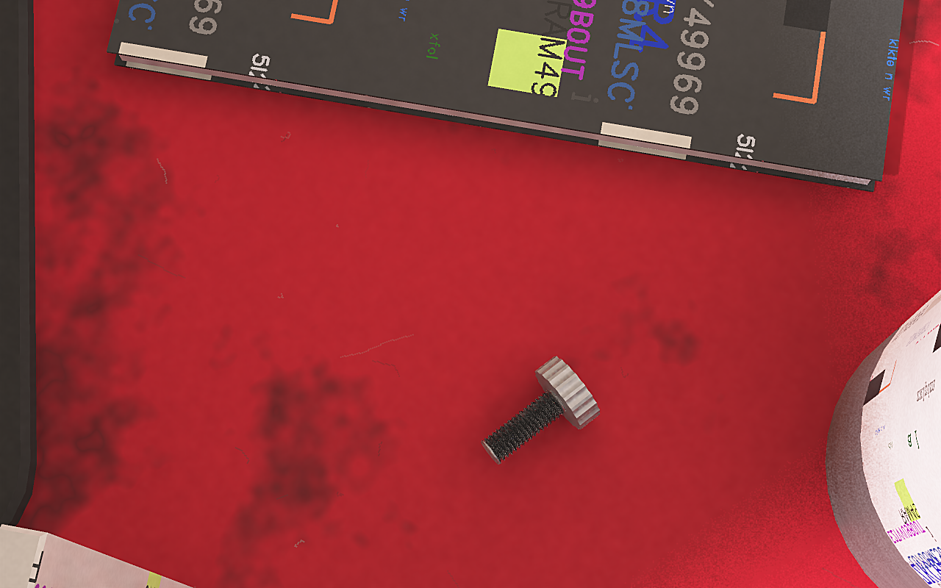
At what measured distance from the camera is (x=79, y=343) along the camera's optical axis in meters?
0.423

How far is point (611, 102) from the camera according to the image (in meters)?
0.429

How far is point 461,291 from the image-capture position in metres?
0.426

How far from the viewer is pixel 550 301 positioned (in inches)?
16.74

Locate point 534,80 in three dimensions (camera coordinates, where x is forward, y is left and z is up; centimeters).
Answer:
(43.0, -1.7, 5.8)

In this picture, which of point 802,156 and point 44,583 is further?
point 802,156

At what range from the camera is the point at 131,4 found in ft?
1.433

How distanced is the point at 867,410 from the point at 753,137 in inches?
3.54

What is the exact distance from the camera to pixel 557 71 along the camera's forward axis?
16.97 inches

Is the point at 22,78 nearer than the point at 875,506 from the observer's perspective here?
No

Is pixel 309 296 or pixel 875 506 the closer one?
pixel 875 506

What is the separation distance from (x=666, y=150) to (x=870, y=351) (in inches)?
3.06

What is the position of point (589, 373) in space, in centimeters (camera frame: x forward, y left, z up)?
(42.0, -3.2, -2.1)

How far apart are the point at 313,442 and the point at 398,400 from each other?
0.025 meters

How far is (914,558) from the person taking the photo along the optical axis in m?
0.360

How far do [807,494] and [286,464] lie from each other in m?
0.137

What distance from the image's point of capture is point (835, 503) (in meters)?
0.407

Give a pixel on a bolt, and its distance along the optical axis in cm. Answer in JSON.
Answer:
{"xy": [545, 409], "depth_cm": 40.5}
